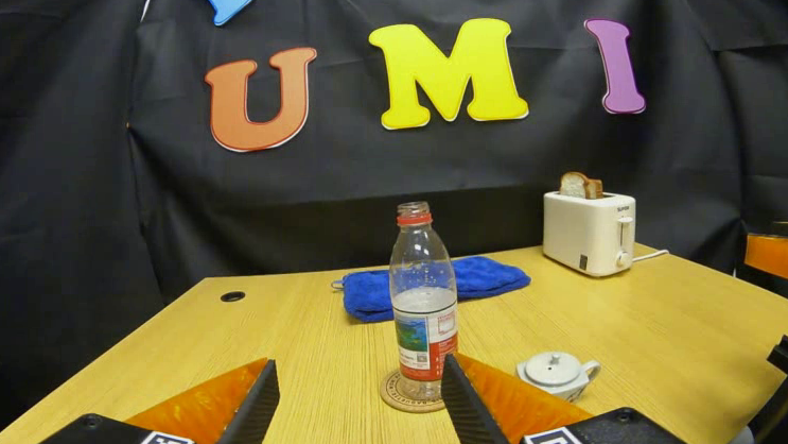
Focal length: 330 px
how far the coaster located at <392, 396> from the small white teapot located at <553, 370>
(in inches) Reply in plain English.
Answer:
Going straight from the coaster located at <392, 396> to the small white teapot located at <553, 370> covers 6.3 in.
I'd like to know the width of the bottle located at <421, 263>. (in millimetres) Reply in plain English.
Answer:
Measured across, the bottle located at <421, 263> comes to 56 mm.
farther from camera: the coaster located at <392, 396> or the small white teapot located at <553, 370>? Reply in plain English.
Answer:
Of the coaster located at <392, 396> and the small white teapot located at <553, 370>, the one with the larger depth is the coaster.
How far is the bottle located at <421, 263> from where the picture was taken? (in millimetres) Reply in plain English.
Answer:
The range from the camera to the bottle located at <421, 263> is 272 mm.
